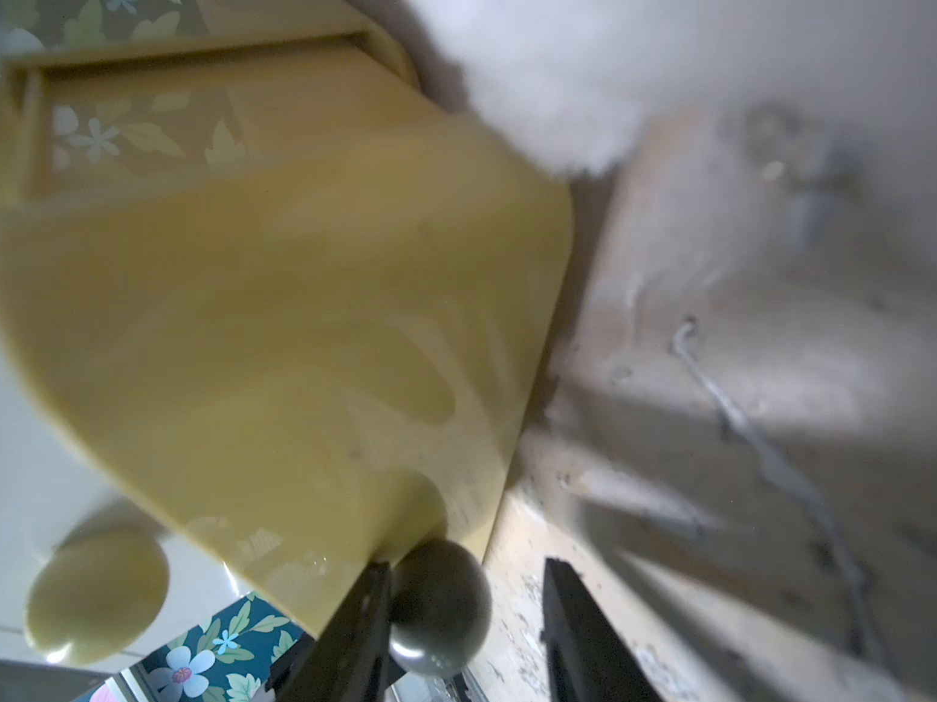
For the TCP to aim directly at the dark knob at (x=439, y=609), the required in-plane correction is 0.4 centimeters to the left and 0.3 centimeters down.
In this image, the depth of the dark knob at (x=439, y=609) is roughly 9.3 centimeters.
